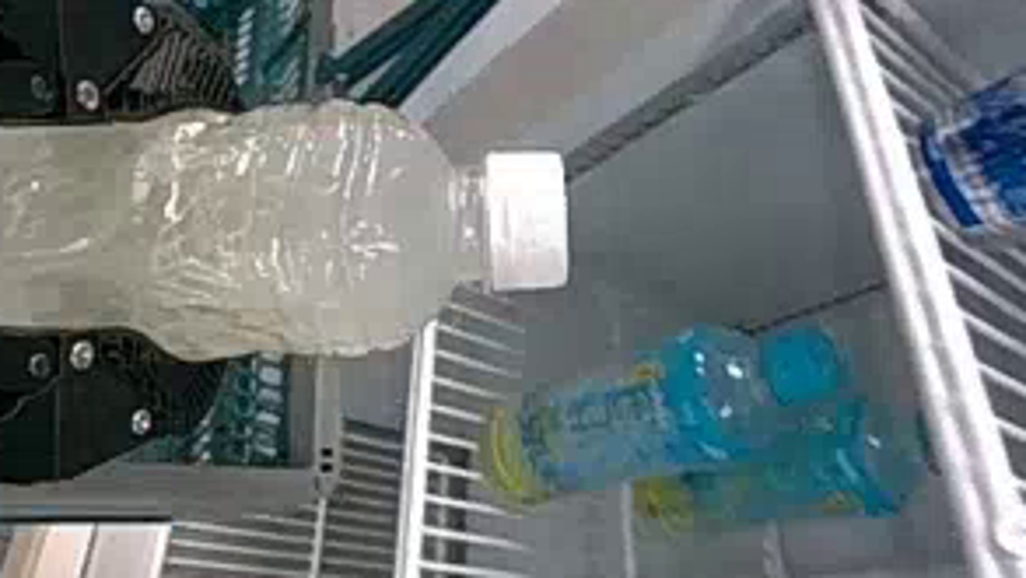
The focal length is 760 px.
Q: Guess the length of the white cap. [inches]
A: 1.2
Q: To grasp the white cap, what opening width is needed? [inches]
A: 0.7
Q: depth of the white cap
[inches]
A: 6.4
